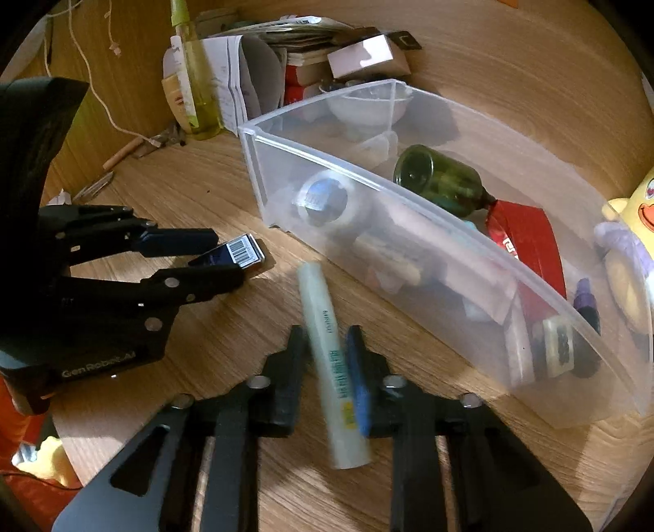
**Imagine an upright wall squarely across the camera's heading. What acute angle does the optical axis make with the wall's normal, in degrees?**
54

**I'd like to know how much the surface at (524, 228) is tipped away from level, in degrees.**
10

